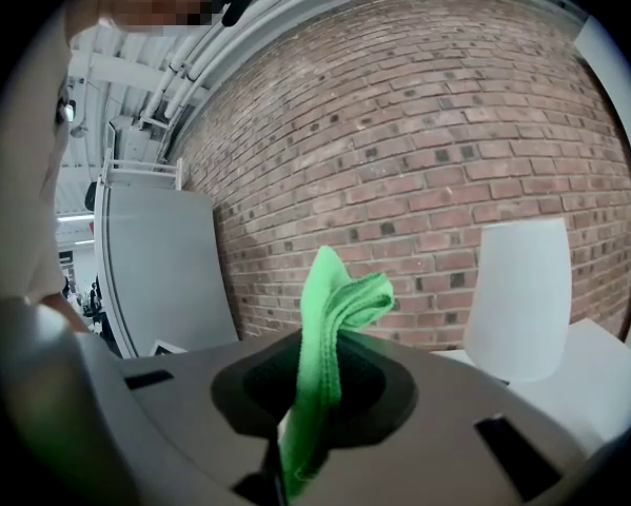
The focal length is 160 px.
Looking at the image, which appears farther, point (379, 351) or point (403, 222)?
point (403, 222)

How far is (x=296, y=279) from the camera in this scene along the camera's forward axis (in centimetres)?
61.2

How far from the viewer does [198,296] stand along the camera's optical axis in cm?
63.6

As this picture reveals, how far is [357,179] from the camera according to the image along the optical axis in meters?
0.452

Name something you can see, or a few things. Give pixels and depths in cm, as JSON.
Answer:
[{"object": "cloth", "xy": [326, 348], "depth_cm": 9.4}]

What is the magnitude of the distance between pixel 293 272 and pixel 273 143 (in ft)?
1.808

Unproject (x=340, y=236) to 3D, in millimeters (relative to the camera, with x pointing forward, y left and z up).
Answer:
(504, -81, 53)

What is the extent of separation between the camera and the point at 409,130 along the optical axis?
353 mm

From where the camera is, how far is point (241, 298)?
811mm

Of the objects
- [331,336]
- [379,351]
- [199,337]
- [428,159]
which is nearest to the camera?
[379,351]

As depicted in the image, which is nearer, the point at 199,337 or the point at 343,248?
the point at 343,248

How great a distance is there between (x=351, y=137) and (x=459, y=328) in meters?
0.694

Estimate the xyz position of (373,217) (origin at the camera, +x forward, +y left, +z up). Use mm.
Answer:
(446, -172, 105)

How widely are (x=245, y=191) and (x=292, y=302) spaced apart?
552mm

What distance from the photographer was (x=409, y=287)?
1.380ft

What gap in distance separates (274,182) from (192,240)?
0.471 m

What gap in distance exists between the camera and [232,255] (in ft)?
2.629

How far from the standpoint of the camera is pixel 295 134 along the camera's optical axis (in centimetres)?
53.1
